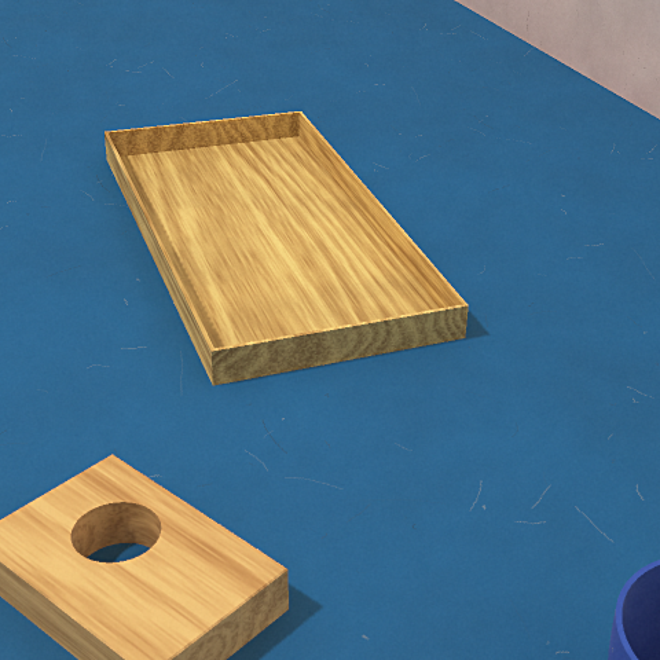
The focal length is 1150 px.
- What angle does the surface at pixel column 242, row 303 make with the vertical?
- 90°
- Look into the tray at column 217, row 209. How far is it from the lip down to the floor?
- 1.4 centimeters
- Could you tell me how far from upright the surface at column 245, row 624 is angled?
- 0°
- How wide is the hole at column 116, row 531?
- 2.6 centimeters
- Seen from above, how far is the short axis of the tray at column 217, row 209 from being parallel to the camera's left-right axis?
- 20°
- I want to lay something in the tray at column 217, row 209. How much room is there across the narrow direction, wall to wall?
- 10.2 centimeters
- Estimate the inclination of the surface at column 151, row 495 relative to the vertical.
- 90°
